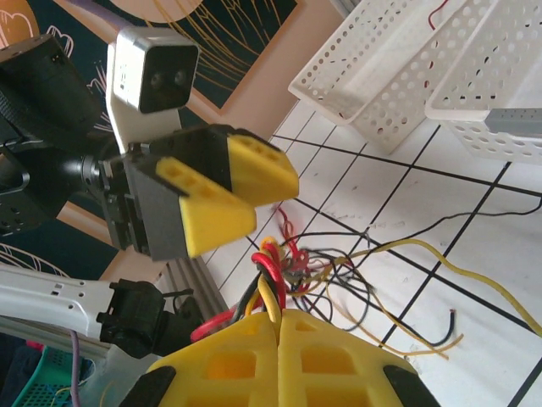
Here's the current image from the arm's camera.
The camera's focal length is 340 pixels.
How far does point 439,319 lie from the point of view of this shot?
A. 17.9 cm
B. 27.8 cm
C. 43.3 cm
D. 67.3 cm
B. 27.8 cm
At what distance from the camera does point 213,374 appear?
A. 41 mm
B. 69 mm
B. 69 mm
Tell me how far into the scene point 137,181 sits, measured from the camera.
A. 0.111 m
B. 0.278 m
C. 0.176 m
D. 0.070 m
C. 0.176 m
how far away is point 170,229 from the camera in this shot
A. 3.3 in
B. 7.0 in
B. 7.0 in
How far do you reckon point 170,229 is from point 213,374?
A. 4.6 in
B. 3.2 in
A. 4.6 in
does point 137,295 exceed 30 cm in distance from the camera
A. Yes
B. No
A. Yes
